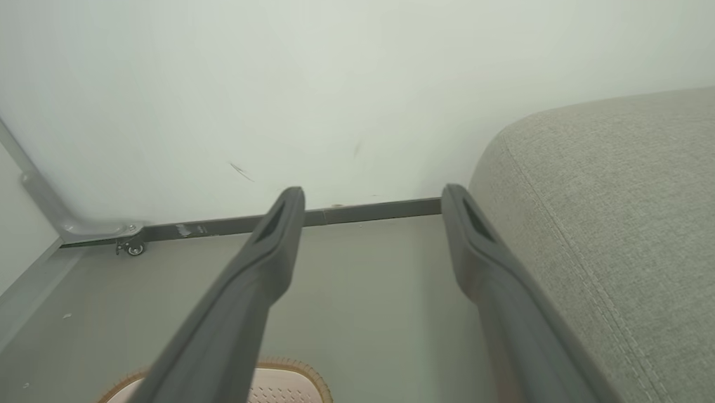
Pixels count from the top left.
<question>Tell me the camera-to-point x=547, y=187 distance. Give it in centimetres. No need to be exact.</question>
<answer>31 cm</answer>
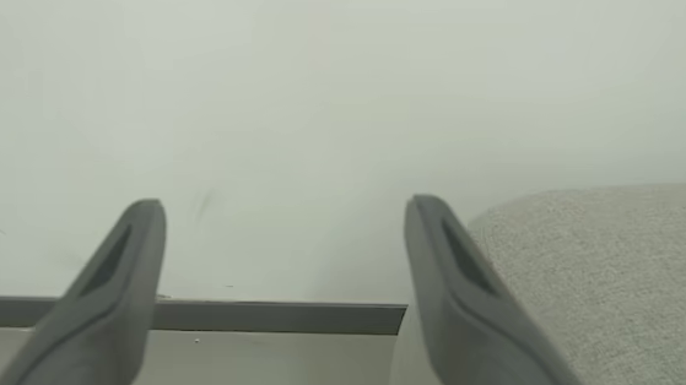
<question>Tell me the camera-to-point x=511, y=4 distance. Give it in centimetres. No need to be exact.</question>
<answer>59 cm</answer>
